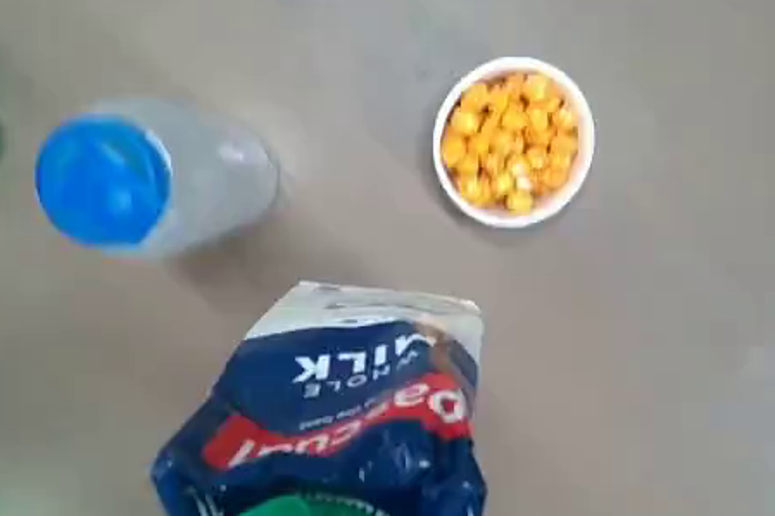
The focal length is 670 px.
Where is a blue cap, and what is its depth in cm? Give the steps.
Position in the image: (104, 176)
Edge pixels: (37, 181), (170, 181)
Size in the image = 170 − 37 = 133 px
Actual size ≈ 6.4 cm
Distance = focal length × actual size / size in the image = 670 × 6.4 / 133 = 32.2 cm
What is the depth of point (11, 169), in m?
0.560
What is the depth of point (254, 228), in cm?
56.6
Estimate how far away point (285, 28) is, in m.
0.529
